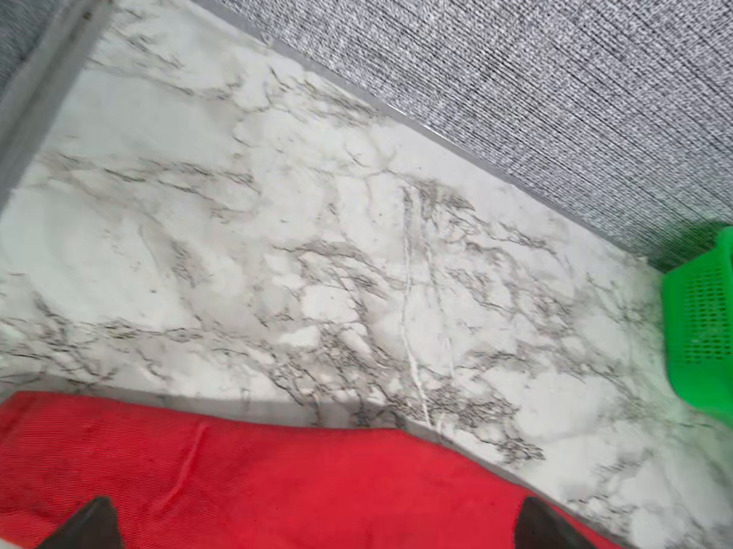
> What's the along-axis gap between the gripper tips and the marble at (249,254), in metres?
0.274 m more.
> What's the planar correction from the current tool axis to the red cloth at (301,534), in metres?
Shift 0.005 m to the left and 0.199 m down.
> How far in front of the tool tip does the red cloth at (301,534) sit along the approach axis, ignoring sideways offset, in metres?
0.127 m ahead.
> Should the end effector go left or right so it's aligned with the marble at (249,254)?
Left, no doubt.
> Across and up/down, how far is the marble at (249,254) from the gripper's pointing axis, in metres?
Aligning the claw with the marble at (249,254) in the gripper's own frame takes 0.052 m to the left and 0.053 m down.
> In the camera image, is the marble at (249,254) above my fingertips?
Yes.
